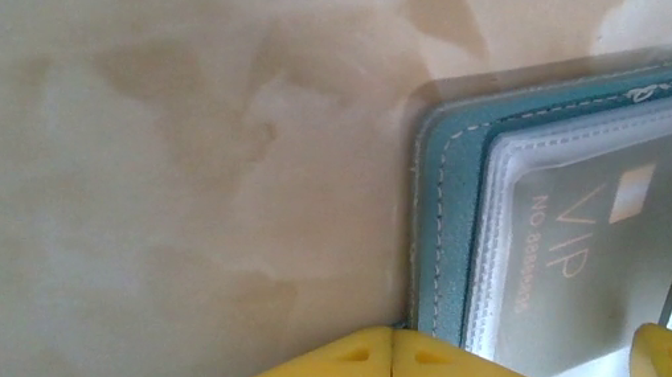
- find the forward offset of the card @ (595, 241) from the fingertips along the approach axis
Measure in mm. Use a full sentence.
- The forward offset of the card @ (595, 241) from the gripper's fingertips along the approach axis is 12 mm.
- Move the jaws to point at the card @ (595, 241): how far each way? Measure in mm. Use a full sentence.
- Pointing the fingers straight at the card @ (595, 241) calls for a shift of 38 mm to the right and 17 mm up.
